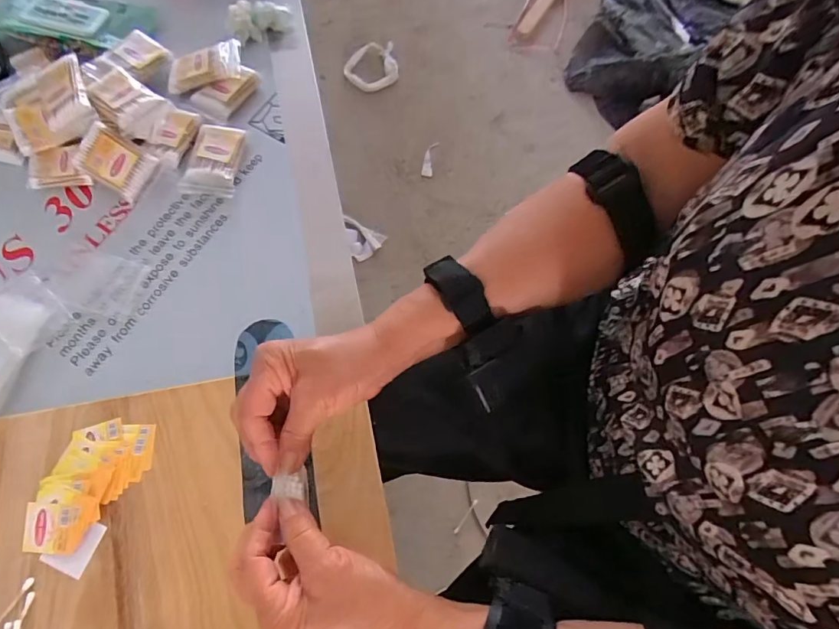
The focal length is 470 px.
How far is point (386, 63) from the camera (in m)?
1.214
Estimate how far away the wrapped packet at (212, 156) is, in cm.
55.0
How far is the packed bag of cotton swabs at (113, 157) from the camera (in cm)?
53.3
